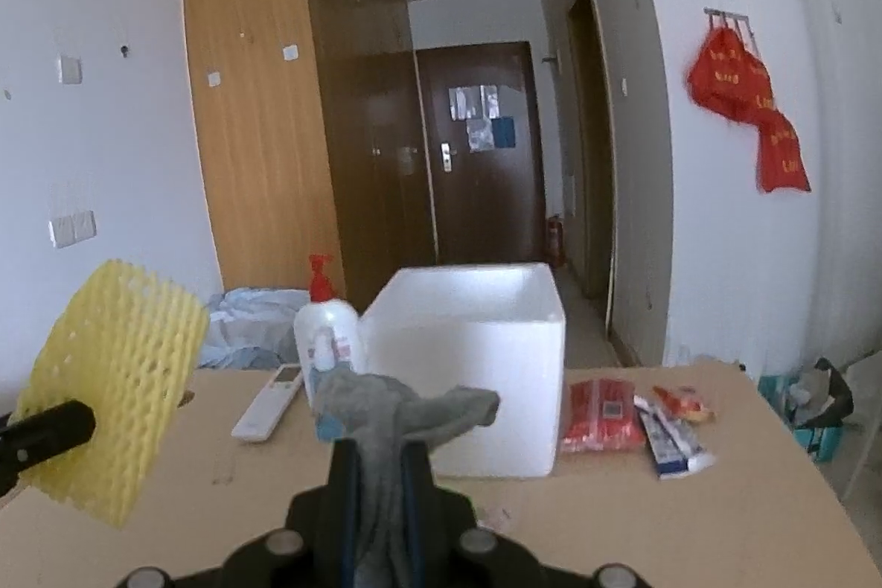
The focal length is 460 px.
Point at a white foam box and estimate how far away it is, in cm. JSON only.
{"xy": [478, 359], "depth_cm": 36.8}
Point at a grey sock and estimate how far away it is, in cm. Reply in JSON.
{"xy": [378, 426], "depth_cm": 12.0}
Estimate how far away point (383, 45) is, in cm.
250.4
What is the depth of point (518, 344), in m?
0.354
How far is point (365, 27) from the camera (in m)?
2.102
